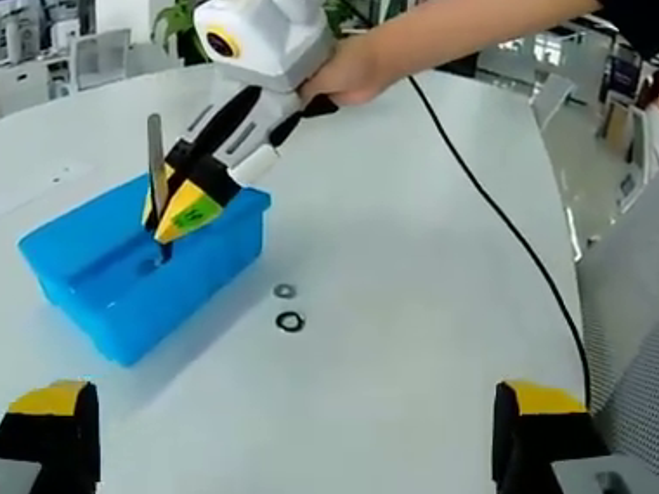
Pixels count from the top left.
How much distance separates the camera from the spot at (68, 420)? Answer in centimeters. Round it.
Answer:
Roughly 7 cm
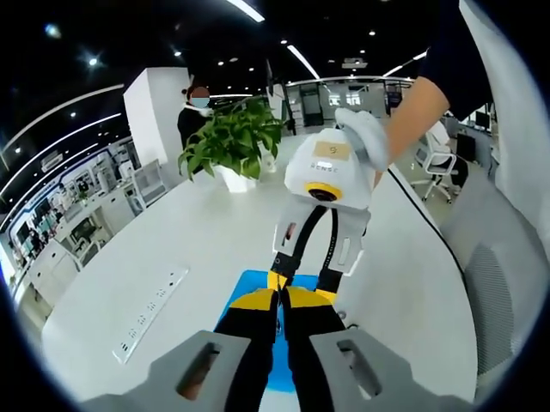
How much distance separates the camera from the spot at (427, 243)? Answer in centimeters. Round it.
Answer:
Roughly 28 cm
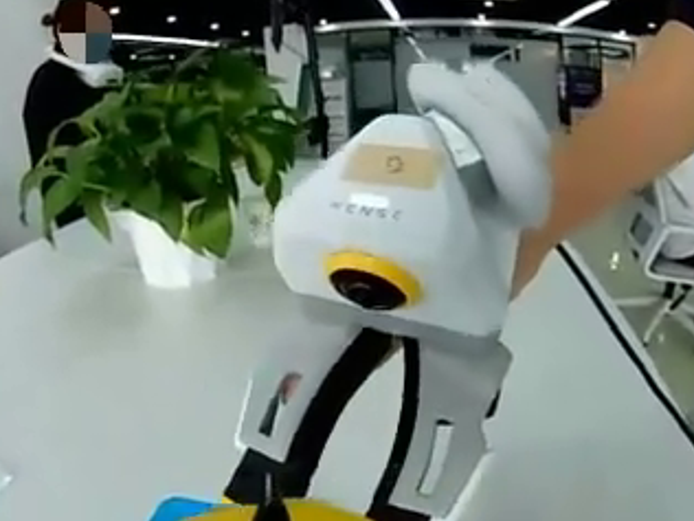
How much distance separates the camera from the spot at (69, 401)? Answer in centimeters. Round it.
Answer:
Roughly 38 cm
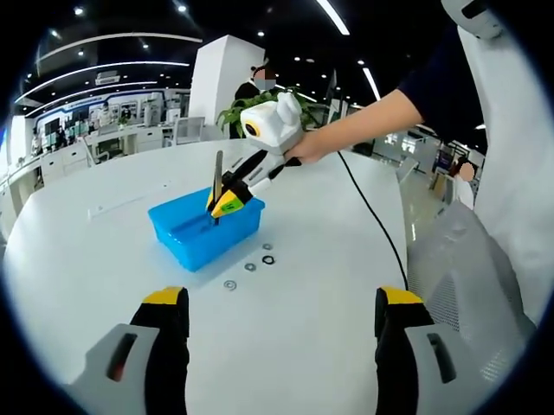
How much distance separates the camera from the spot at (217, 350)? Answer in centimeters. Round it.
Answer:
Roughly 13 cm
